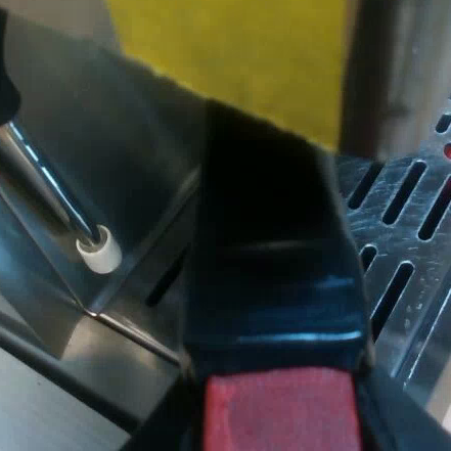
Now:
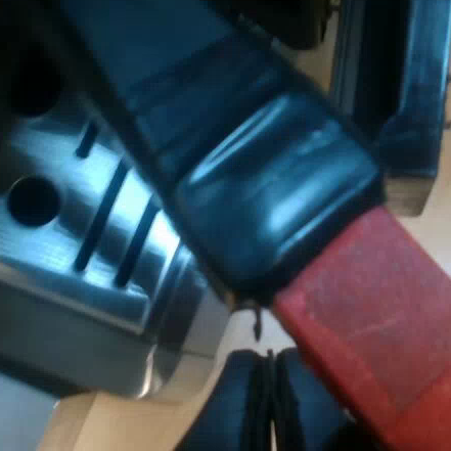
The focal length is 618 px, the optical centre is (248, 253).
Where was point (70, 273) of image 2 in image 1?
hidden
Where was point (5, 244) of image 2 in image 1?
hidden
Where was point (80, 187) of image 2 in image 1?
hidden
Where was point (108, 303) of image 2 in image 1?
hidden
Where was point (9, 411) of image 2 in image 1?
out of view
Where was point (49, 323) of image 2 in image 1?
hidden
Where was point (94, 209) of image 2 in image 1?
hidden
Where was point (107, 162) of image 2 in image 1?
hidden
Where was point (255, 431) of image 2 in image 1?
on the gripper
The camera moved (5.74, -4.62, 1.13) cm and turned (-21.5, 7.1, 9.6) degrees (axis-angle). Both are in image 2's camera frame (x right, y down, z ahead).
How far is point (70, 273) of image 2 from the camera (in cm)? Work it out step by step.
Same point in image 1: hidden, so can't triangulate
Depth by eye ≈ 21.3 cm
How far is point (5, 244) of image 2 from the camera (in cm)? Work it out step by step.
Same point in image 1: hidden, so can't triangulate
Depth by eye ≈ 21.5 cm
